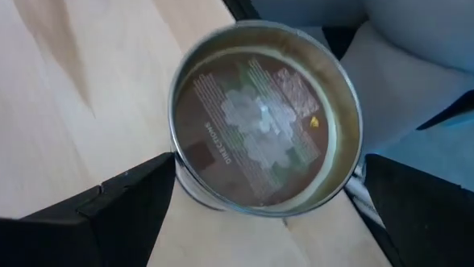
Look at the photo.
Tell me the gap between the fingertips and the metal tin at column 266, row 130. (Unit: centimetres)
The metal tin at column 266, row 130 is 1.7cm away.
